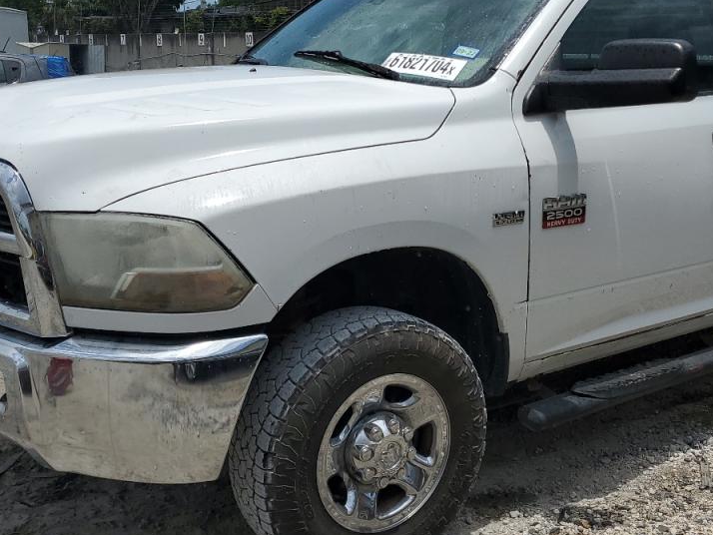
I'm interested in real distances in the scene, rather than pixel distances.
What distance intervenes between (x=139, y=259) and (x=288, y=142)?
57cm

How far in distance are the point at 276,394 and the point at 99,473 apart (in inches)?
20.5

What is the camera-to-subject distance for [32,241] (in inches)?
110

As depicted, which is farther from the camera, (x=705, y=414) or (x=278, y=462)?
(x=705, y=414)

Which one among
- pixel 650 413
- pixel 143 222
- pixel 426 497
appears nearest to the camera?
pixel 143 222

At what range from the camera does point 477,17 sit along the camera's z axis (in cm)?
372

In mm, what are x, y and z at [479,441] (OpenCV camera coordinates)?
(398, 561, 3358)

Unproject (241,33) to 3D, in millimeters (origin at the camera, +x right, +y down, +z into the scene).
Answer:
(-4405, -9008, 40544)

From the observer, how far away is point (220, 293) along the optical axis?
2792 mm

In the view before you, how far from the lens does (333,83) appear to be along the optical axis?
3478 mm

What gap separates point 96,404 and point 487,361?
4.48ft

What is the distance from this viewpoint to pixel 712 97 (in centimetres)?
402

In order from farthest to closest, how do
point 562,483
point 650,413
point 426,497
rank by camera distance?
point 650,413
point 562,483
point 426,497

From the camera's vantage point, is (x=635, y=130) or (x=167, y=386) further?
(x=635, y=130)

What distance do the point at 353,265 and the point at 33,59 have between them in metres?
13.2

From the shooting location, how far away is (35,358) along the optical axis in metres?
2.83

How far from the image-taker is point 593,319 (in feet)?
12.2

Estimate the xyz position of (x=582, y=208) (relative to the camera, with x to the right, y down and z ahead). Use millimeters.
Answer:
(771, -203, 3513)

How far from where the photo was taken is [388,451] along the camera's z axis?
10.4 ft

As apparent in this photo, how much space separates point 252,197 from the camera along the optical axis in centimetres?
283

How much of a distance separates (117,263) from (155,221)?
15 cm

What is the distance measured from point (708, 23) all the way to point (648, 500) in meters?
1.92

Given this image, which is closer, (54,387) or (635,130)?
(54,387)
